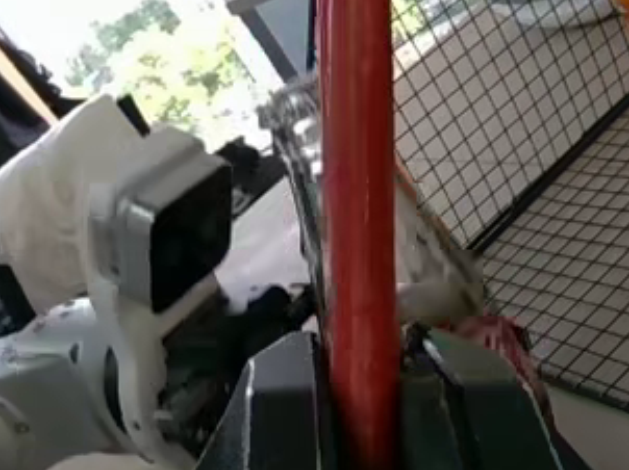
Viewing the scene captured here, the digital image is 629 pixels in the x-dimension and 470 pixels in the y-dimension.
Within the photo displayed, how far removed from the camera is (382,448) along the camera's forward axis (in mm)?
73

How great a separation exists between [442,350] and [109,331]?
213 mm

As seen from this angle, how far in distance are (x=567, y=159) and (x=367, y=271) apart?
424 mm

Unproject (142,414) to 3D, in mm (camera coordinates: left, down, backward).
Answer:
(59, 62, -280)

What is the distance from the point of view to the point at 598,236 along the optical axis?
40.5cm

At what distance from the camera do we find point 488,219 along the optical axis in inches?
18.65

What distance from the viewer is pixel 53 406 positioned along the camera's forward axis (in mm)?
314

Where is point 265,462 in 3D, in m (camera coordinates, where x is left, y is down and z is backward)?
(0.004, 0.019, -0.066)

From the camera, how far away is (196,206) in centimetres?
25.9

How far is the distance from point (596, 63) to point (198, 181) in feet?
1.24

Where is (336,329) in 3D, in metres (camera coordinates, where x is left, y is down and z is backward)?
(-0.002, 0.009, -0.076)

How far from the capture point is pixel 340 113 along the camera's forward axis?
76 millimetres

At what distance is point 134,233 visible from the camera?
24.9 cm

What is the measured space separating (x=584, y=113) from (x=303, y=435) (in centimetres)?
47.7

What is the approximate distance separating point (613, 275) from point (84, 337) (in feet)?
0.76

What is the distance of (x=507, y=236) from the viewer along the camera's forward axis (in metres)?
0.45

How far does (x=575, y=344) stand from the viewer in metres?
0.35
